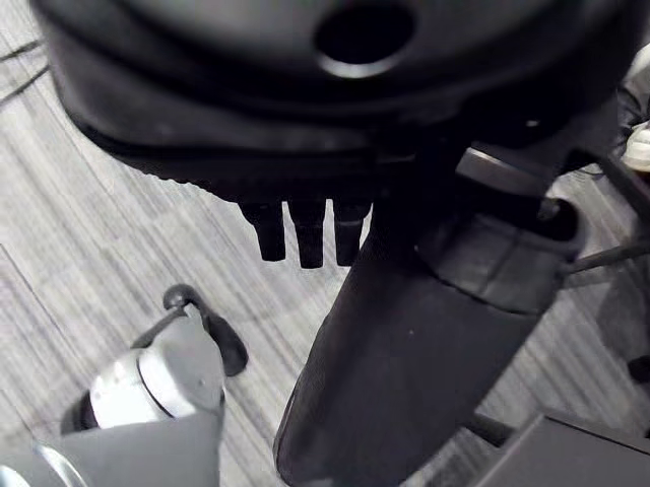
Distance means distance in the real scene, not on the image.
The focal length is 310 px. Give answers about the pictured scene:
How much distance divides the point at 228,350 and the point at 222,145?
53.4 centimetres

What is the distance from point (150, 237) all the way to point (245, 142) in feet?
2.00

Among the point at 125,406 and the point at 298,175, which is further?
the point at 125,406

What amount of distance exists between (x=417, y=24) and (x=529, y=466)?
0.45m

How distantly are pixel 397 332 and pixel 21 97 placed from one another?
2.689 feet

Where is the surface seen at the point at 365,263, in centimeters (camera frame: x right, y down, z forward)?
(0.6, 0.2, 7.6)

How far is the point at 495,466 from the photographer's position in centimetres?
36.7

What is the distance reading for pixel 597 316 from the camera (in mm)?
800

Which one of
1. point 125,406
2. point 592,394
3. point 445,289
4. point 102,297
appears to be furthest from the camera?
point 592,394

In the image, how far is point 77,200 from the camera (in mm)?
558

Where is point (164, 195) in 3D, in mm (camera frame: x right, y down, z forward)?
(-333, -115, 588)

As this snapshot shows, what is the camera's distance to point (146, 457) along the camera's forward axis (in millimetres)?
181

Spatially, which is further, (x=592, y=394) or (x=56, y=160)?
(x=592, y=394)

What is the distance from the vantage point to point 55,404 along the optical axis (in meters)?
0.53

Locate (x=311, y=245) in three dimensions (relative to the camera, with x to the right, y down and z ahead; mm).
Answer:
(-16, -6, 173)

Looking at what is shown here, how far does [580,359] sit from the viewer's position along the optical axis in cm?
75.8

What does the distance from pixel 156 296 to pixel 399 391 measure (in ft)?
1.99

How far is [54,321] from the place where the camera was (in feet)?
1.76

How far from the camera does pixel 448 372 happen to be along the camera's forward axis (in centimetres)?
6.7

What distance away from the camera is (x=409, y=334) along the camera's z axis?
0.219ft

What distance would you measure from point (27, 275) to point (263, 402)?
0.47 metres

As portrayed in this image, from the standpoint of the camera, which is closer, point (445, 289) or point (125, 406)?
point (445, 289)

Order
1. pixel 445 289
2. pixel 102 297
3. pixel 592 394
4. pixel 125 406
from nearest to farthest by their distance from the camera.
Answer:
pixel 445 289, pixel 125 406, pixel 102 297, pixel 592 394
